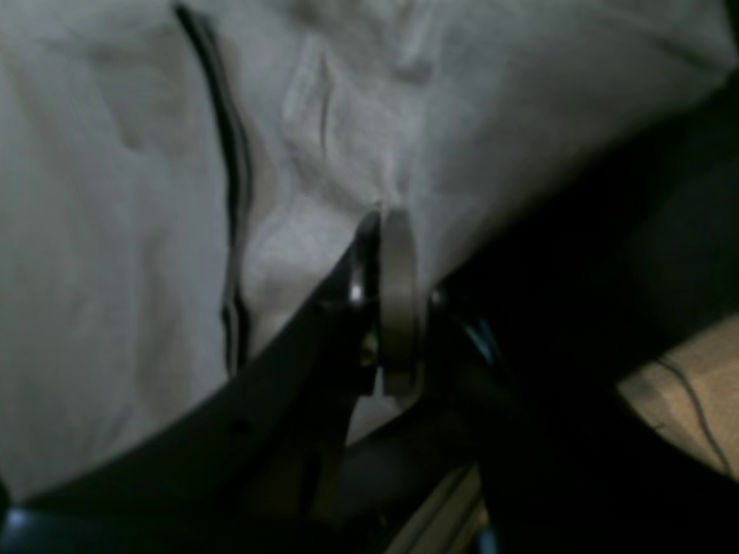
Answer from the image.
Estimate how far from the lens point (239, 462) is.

5.3 cm.

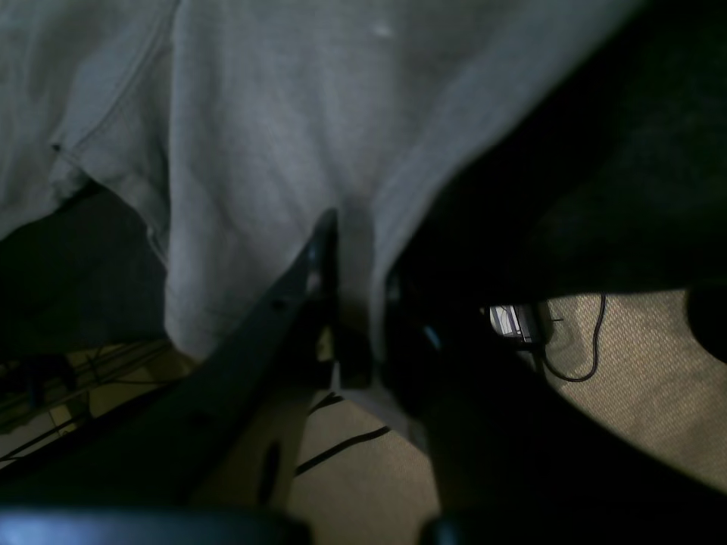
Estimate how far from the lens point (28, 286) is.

30.8 cm.

